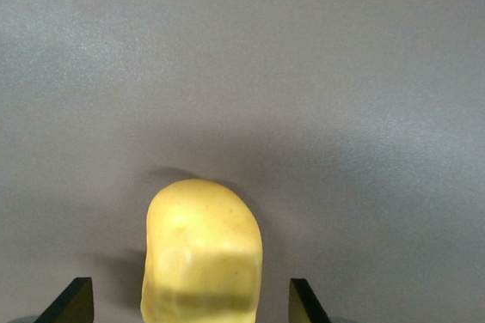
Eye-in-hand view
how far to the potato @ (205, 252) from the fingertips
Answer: ~4.6 cm
